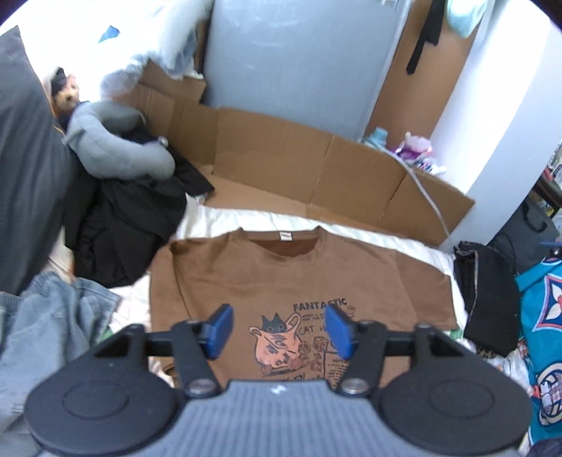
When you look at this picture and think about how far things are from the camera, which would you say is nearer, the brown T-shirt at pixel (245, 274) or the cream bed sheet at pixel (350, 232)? The brown T-shirt.
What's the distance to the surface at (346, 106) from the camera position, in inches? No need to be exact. 23 in.
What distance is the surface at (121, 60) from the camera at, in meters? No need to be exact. 0.39 m.
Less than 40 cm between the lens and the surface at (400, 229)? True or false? False.
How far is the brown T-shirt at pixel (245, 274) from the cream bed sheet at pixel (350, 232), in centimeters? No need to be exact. 30 cm.
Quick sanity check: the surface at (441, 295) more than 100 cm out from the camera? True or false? False.
